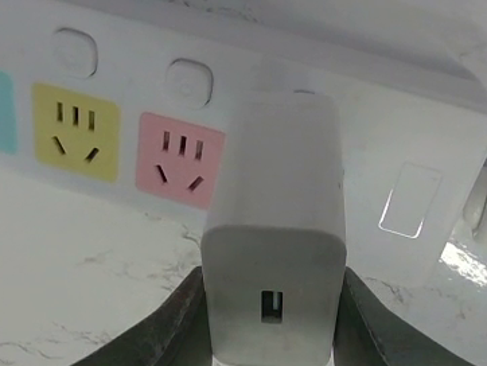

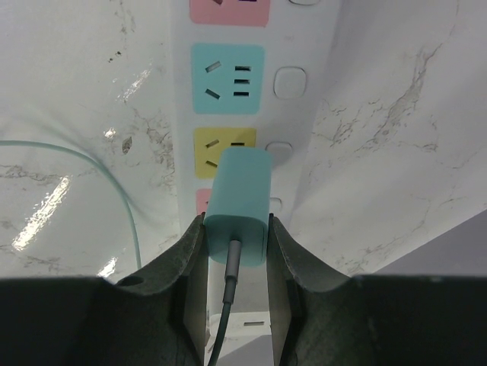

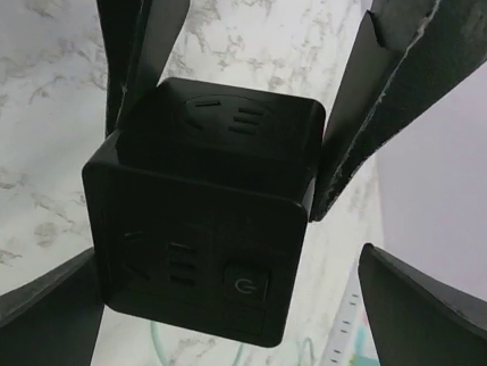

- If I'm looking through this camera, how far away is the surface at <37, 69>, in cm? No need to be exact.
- roughly 22 centimeters
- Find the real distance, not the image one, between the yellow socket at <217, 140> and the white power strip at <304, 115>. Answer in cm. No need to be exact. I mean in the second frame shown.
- roughly 5 centimeters
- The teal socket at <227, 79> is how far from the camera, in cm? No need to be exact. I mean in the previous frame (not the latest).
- roughly 14 centimeters
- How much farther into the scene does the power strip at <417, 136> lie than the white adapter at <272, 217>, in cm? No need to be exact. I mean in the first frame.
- roughly 6 centimeters
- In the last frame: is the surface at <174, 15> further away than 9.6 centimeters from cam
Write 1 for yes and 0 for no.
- 1
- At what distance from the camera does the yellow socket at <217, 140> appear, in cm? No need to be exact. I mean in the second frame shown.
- roughly 16 centimeters
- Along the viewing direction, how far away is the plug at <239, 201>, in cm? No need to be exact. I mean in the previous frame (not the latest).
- roughly 13 centimeters
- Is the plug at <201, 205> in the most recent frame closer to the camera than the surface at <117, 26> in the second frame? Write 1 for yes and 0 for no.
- 1
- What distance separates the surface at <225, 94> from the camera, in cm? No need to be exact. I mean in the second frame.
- roughly 15 centimeters
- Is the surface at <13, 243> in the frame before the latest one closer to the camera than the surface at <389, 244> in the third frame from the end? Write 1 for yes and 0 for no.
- 0
